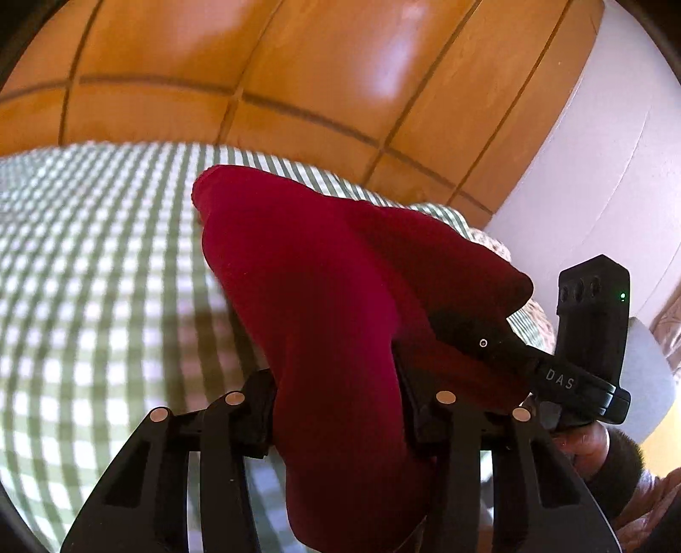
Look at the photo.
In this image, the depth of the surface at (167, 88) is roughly 0.292 meters.
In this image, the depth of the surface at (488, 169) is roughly 0.780 meters.
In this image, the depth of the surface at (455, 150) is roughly 0.672 meters.
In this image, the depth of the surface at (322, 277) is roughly 0.109 meters.
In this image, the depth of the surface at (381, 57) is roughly 0.401 meters.
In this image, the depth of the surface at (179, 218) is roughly 0.253 meters.
